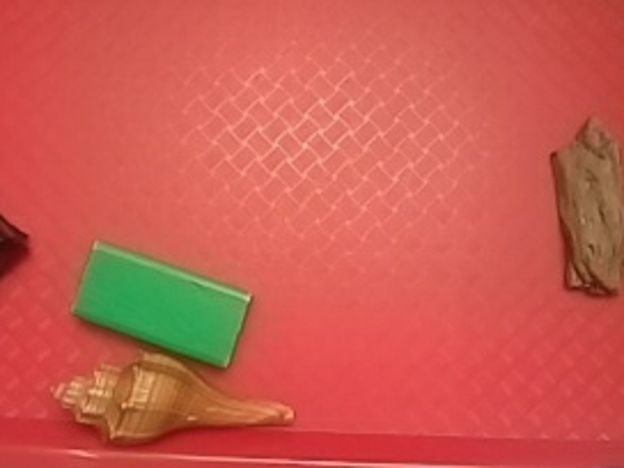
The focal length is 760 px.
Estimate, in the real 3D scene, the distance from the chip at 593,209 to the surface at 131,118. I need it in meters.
Somewhere around 0.184 meters.
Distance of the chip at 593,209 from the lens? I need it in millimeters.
The chip at 593,209 sits about 303 millimeters away.
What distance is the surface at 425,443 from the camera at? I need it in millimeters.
Estimated at 286 millimeters.
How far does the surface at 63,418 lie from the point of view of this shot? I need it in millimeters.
It's 277 millimeters away.
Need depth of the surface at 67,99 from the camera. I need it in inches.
Approximately 11.6 inches.
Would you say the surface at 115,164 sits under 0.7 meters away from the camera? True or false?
true
